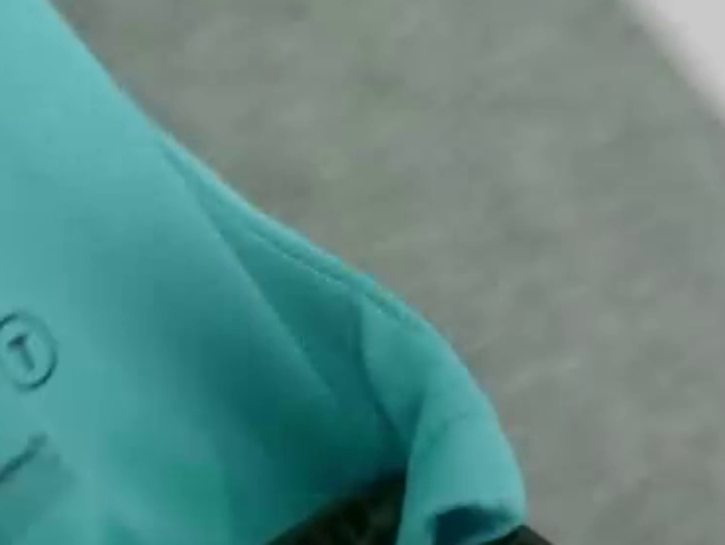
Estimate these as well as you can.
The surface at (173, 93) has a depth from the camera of 23 centimetres.
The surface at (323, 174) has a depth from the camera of 25 centimetres.
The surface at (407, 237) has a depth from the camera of 26 centimetres.
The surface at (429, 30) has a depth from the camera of 29 centimetres.
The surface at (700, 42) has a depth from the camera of 39 centimetres.
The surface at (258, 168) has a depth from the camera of 24 centimetres.
